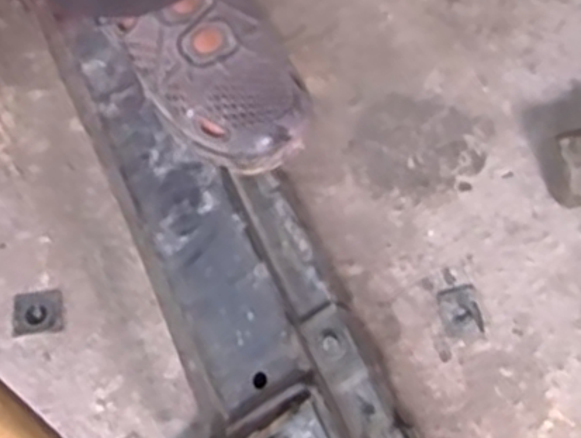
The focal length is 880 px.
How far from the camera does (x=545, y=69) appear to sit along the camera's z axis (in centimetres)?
75.7

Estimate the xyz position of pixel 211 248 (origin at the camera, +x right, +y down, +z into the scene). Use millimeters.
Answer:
(-55, 21, 623)

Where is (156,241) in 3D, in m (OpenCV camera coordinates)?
(-0.095, 0.016, 0.640)

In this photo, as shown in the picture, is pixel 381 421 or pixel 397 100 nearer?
pixel 381 421

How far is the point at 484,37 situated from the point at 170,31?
0.986 ft

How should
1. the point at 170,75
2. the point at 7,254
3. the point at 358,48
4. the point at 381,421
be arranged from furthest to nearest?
1. the point at 358,48
2. the point at 7,254
3. the point at 170,75
4. the point at 381,421

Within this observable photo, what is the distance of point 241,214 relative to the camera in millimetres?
626

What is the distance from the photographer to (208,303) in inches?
24.09

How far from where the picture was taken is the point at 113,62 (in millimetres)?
693

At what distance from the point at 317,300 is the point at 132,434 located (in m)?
0.17

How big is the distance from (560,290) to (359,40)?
0.28 m

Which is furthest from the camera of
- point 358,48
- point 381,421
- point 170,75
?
point 358,48

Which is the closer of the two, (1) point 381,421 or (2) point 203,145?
(1) point 381,421

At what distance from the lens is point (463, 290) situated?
0.67 meters

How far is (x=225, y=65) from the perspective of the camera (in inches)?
24.90

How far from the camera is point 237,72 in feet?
2.08

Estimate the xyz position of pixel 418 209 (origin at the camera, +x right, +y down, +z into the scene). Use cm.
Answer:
(10.3, -0.8, 70.2)

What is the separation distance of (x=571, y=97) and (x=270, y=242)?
0.31m

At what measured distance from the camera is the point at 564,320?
65.9cm

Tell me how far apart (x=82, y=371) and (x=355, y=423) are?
217 millimetres

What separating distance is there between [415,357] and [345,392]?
10.7 centimetres

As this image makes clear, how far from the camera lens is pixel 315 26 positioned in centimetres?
78.4

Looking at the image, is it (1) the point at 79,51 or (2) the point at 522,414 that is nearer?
(2) the point at 522,414
